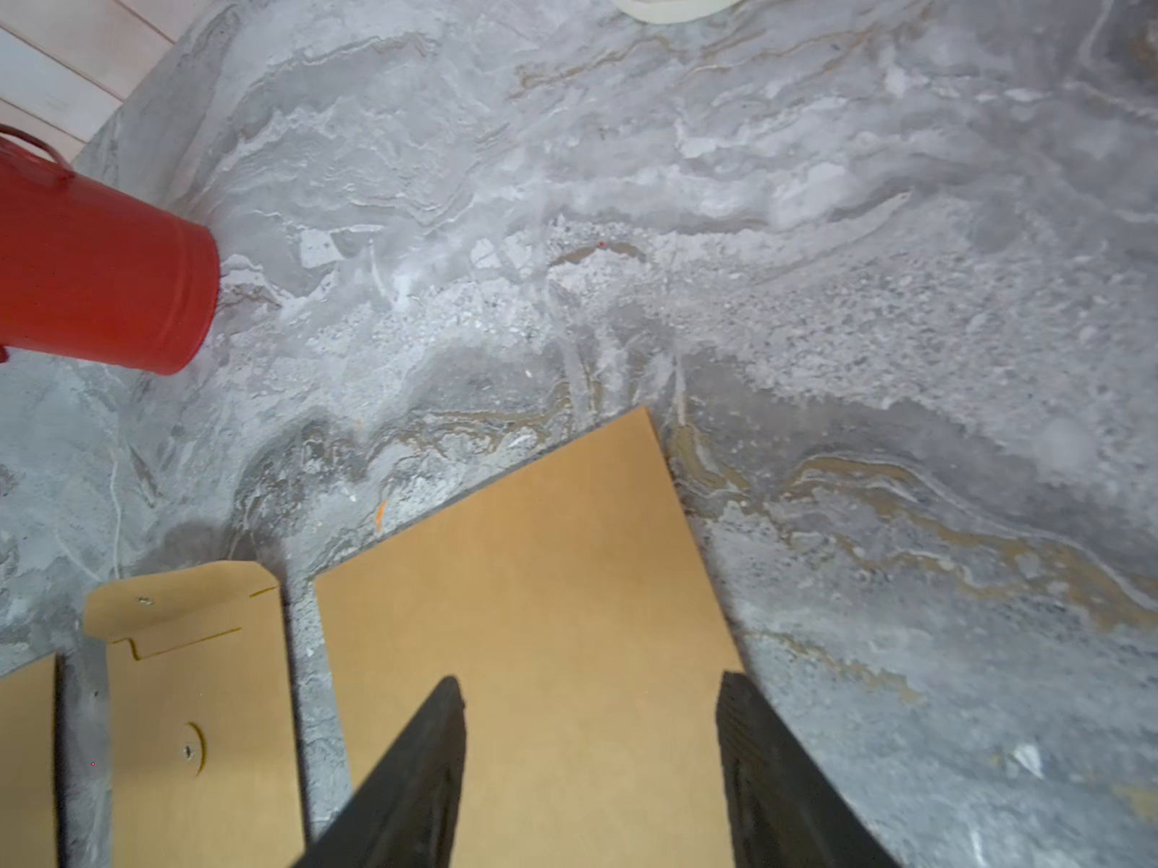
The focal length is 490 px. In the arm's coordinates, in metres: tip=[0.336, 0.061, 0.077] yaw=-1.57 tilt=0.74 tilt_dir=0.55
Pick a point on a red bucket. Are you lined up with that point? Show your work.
Red bucket: pixel (67, 269)
Going straight down, the gripper lands at: (686, 632)
Gap right in the picture ≈ -0.283 m
Gap up in the picture ≈ 0.139 m
Picture right, in the arm's axes = (cos(yaw), sin(yaw)) = (cos(-1.57), sin(-1.57)) = (0.001, -1.000)
Picture up, in the arm's axes = (-sin(yaw), cos(yaw)) = (1.000, 0.001)
Move = gap right × picture right + gap up × picture up = -0.283 × (0.001, -1.000) + 0.139 × (1.000, 0.001) = (0.139, 0.283) m
New position = tip + move = (0.336, 0.061) + (0.139, 0.283) = (0.475, 0.344) m
Distance to move = √(0.139² + 0.283²) = 0.315 m
Lined up (within 0.02 m)? 0.315 ≥ 0.02, so no
